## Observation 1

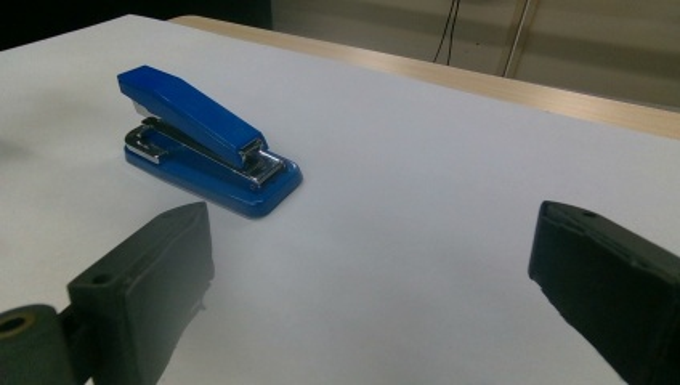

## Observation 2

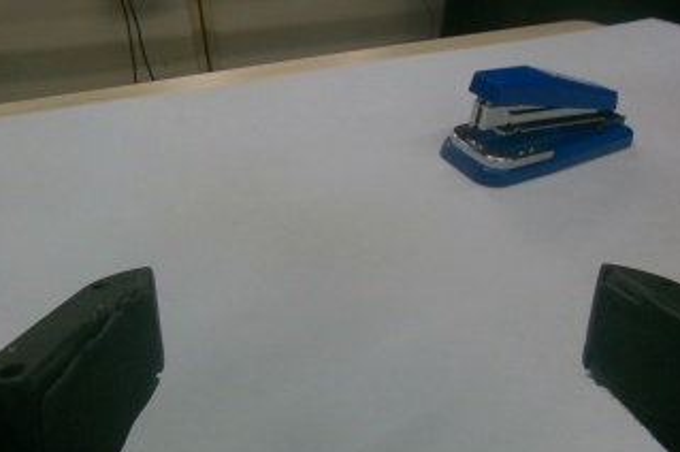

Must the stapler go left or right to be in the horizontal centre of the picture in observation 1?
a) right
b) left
a
